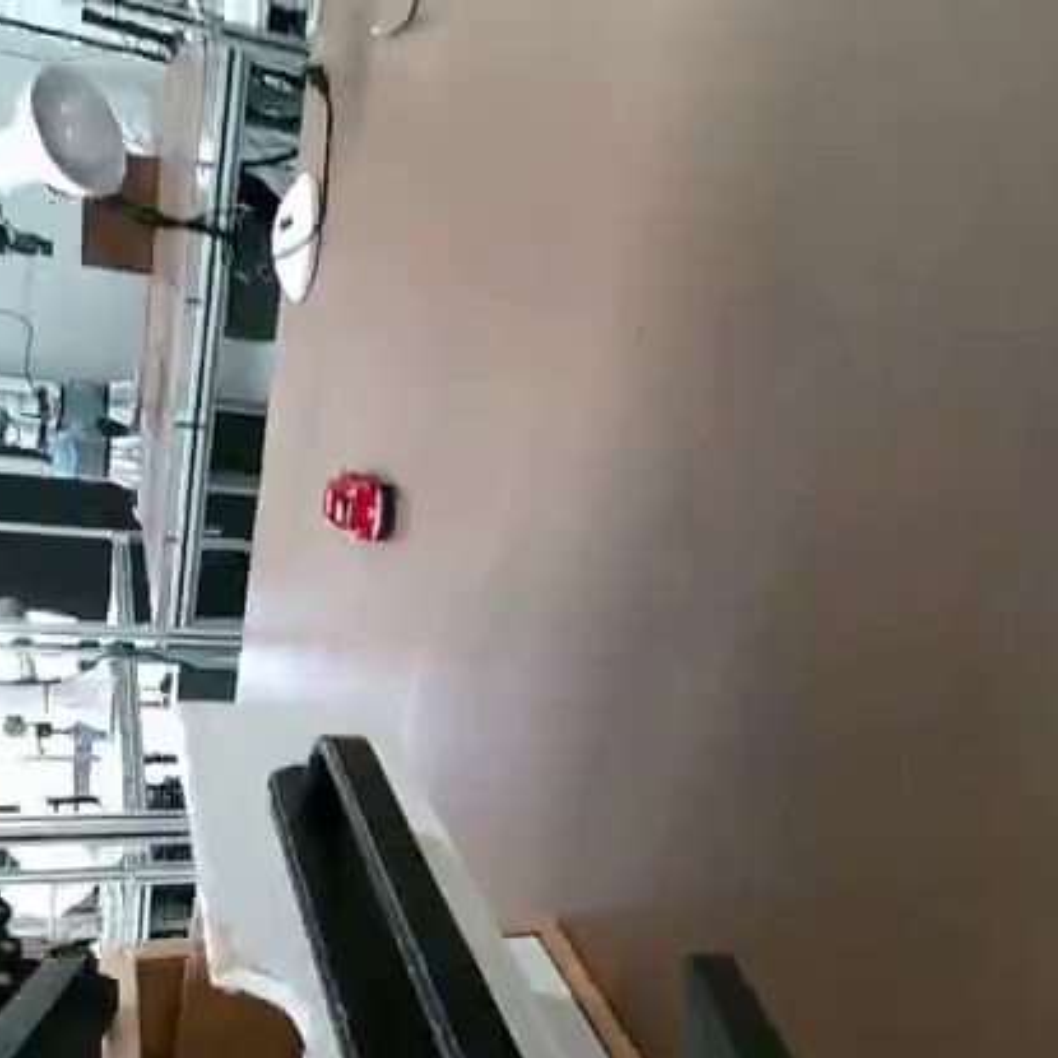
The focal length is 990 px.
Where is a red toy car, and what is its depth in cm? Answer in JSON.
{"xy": [360, 503], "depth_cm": 77.2}
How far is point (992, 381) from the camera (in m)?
0.261
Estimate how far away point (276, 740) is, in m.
0.346
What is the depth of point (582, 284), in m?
0.486
